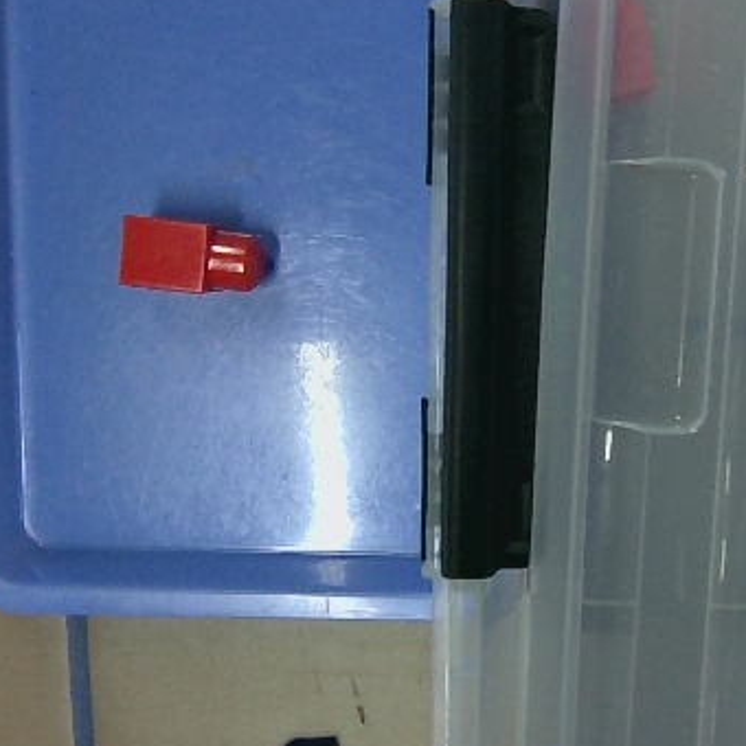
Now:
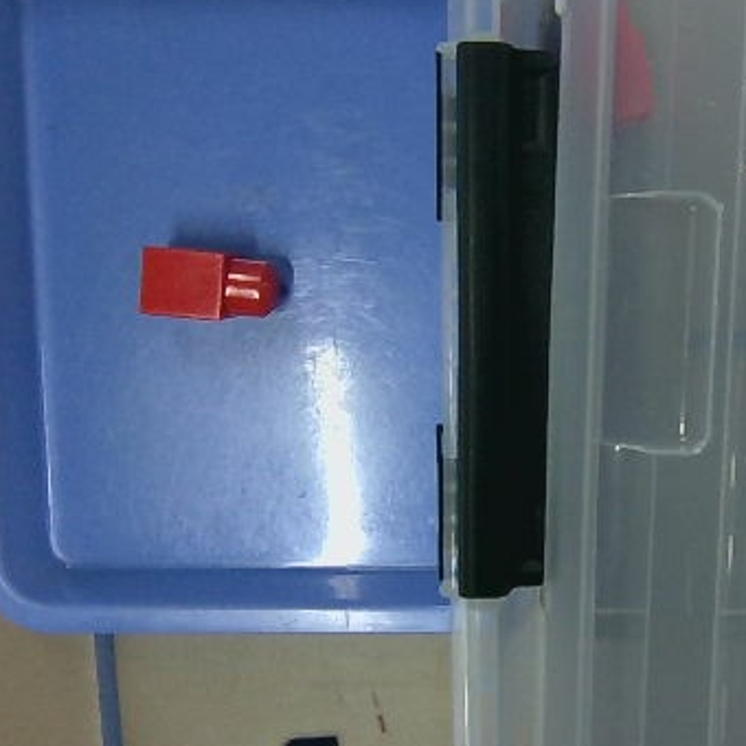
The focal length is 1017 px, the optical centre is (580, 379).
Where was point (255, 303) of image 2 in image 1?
[239, 278]
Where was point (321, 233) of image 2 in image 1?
[309, 207]
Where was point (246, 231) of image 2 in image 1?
[232, 203]
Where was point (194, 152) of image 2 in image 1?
[180, 121]
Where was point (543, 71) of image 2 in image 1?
[540, 31]
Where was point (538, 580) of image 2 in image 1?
[524, 562]
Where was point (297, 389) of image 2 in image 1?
[280, 367]
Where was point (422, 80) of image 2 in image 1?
[416, 48]
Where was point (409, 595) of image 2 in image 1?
[392, 582]
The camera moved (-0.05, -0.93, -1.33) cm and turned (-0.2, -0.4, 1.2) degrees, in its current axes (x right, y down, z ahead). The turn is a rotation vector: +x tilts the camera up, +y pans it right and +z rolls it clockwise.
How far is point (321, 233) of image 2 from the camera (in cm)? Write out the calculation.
Match in image 1: (309, 207)
Lens distortion: small
Corrected for the turn = (309, 207) rotated by (0.2, 0.4, -1.2) degrees = (313, 209)
Disparity in y = 209 - 233 = -24 px
Pixels from centre = 209 - 379 = -170 px
Depth = (focal length * move down - pixels from centre * move ahead) / disparity = (1017 * (-0.93) - (-170) * (-1.33)) / (-24) = (-945.81 - 226.1) / (-24) = -1171.91 / (-24) = 48.8 cm
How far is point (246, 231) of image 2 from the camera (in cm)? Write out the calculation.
Match in image 1: (232, 203)
Lens distortion: small
Corrected for the turn = (232, 203) rotated by (0.2, 0.4, -1.2) degrees = (236, 207)
Disparity in y = 207 - 231 = -24 px
Pixels from centre = 207 - 379 = -172 px
Depth = (focal length * move down - pixels from centre * move ahead) / disparity = (1017 * (-0.93) - (-172) * (-1.33)) / (-24) = (-945.81 - 228.76) / (-24) = -1174.57 / (-24) = 48.9 cm
